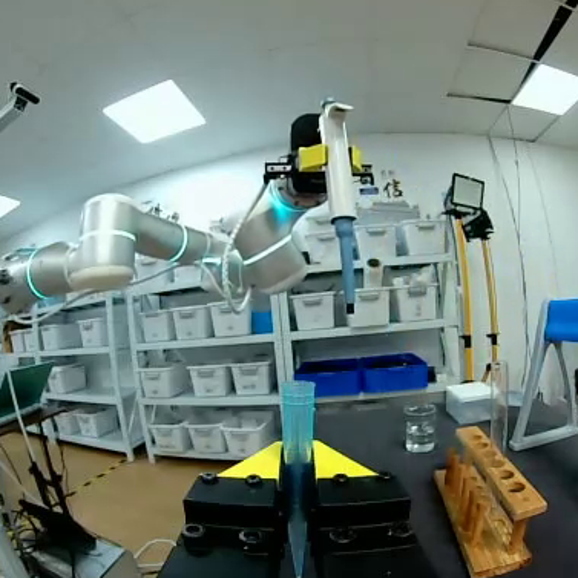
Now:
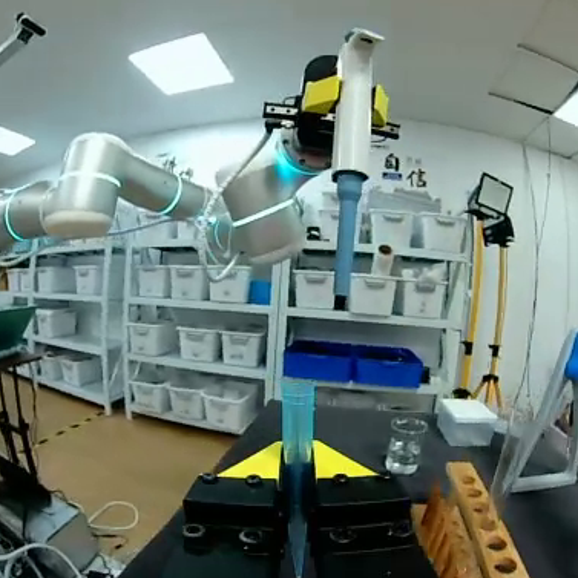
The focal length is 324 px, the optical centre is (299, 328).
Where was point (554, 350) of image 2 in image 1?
hidden
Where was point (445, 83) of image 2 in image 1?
[404, 93]
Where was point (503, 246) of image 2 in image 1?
[484, 238]
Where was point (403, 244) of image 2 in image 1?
[390, 254]
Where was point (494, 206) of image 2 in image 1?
[469, 203]
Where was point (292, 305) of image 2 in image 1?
[294, 330]
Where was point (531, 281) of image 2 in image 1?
[517, 266]
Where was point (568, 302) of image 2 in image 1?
[556, 280]
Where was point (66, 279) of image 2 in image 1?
[71, 335]
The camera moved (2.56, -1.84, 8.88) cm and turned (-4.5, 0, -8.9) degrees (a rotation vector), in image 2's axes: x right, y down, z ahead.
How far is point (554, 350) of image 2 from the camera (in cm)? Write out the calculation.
Same point in image 1: hidden, so can't triangulate
Depth ≈ 219.7 cm
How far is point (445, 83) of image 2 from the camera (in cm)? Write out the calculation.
Same point in image 1: (404, 93)
Lens distortion: too large to triangulate
Depth ≈ 163.0 cm
